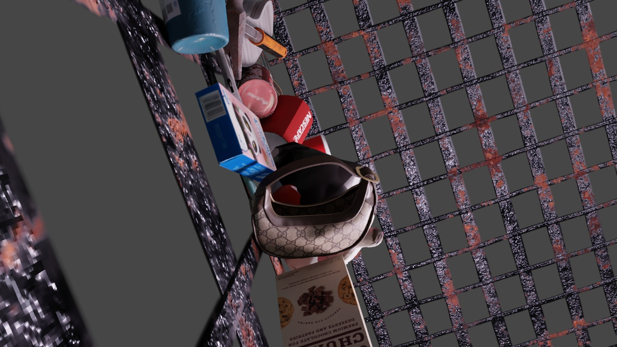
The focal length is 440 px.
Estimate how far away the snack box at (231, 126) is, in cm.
54.0
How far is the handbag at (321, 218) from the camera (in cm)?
55.2
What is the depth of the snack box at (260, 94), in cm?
80.6
